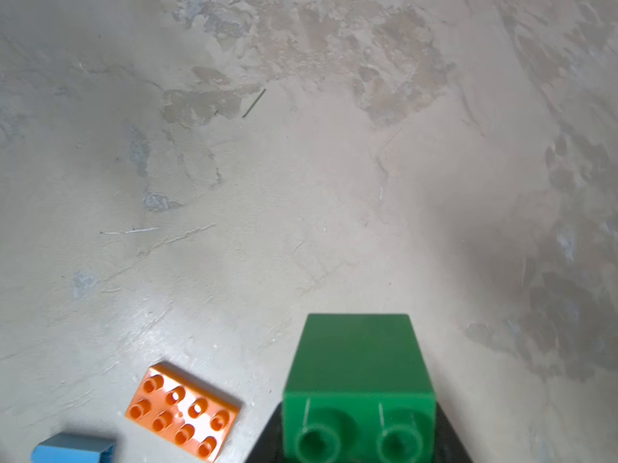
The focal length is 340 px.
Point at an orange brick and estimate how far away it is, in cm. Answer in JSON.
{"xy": [183, 420], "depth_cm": 21.9}
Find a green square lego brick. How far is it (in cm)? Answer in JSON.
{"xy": [360, 404], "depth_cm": 7.7}
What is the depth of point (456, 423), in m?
0.235
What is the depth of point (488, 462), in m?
0.233
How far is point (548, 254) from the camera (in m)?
0.254
